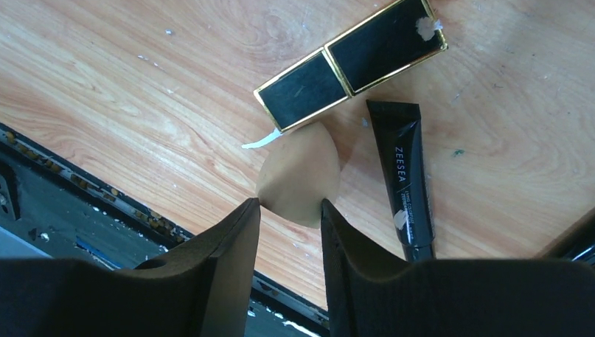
Query: What's the distance from my viewpoint to point x=463, y=310? [metres] Number only.
Result: 0.030
Query: What's the as-the-crow-flies distance from point x=528, y=146 to point x=238, y=236? [metres] Number only.
Result: 0.124
Query: Point x=537, y=167 or point x=202, y=206: which one is nearer the camera?
Result: point x=537, y=167
Query: hey which is further back, point x=548, y=220 or point x=238, y=236
Result: point x=548, y=220
